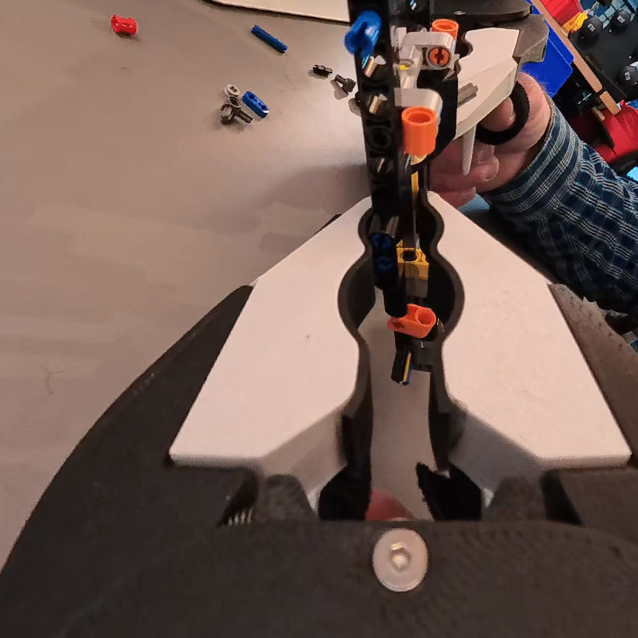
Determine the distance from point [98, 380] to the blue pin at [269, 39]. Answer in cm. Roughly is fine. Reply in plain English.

About 24 cm.

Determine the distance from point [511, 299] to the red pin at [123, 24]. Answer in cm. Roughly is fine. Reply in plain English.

About 22 cm.

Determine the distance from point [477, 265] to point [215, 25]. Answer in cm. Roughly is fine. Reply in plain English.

About 25 cm.

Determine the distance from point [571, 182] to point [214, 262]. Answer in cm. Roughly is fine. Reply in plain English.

About 31 cm.

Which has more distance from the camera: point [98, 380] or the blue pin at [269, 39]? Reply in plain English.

It's the blue pin at [269, 39].

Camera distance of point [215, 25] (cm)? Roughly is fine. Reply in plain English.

That's 26 cm.

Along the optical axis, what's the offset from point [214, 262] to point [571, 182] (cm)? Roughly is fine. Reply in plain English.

The gap is 15 cm.

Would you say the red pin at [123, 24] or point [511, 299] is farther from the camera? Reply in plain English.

I'd go with the red pin at [123, 24].

